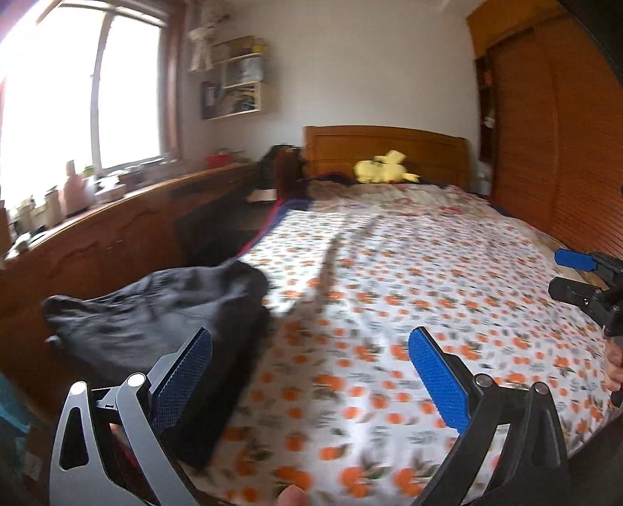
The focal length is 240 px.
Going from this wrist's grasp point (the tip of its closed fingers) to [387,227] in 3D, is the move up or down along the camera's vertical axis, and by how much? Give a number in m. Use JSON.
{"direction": "up", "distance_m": 0.177}

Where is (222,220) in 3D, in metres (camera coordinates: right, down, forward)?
(-0.565, -0.267, 1.472)

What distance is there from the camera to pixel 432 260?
0.699 m

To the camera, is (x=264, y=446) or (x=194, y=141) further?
(x=194, y=141)

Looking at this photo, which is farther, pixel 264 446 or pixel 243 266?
pixel 243 266

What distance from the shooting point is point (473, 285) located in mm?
547

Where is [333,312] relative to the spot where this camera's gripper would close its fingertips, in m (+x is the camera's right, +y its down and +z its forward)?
(0.050, 0.072, 0.362)

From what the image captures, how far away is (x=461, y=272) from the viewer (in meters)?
0.615

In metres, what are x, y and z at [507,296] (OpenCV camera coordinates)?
(0.538, 0.096, 0.479)

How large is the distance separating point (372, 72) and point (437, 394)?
230.3 centimetres

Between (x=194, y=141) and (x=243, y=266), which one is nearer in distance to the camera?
(x=243, y=266)

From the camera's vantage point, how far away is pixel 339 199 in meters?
1.471

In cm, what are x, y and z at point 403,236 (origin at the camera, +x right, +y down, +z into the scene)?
(36.8, -10.0, 88.7)

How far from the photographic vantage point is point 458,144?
64.47 inches

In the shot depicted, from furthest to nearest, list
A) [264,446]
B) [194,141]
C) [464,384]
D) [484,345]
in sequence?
[194,141]
[484,345]
[264,446]
[464,384]

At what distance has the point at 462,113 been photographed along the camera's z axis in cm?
154.1

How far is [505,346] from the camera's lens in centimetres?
33.2

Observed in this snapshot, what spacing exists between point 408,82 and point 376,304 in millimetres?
2081

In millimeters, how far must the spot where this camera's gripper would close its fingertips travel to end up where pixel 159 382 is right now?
85

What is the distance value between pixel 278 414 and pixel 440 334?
334mm

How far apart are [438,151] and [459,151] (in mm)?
217

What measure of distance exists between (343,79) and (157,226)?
1.871 m

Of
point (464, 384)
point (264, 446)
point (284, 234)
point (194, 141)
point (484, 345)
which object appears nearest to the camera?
point (464, 384)

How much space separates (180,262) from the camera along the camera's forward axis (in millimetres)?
1081

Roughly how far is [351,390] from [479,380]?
0.285 metres

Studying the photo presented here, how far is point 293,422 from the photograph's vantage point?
258 mm

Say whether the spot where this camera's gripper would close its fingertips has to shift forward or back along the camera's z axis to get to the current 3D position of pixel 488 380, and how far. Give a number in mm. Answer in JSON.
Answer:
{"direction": "back", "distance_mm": 70}
